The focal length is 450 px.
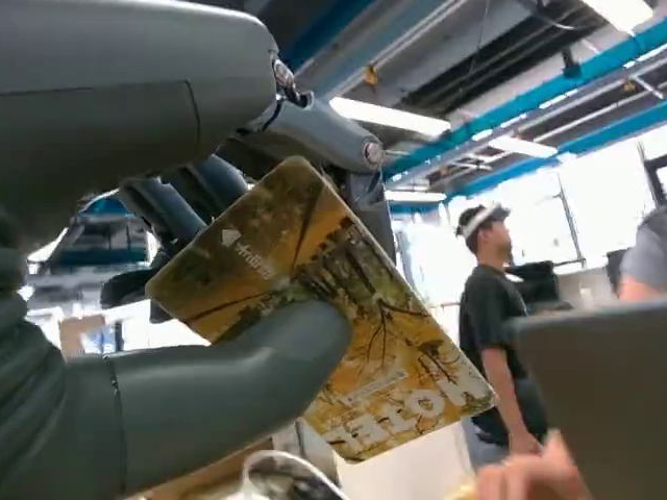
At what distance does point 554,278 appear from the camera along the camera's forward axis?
9.001ft

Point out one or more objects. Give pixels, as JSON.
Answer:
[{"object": "yellow patterned card", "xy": [381, 359]}]

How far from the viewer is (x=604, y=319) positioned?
165mm

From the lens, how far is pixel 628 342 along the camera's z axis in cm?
16.4

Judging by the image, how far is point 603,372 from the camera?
0.175 m

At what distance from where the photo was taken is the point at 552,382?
0.189 m

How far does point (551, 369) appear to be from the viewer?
187 mm
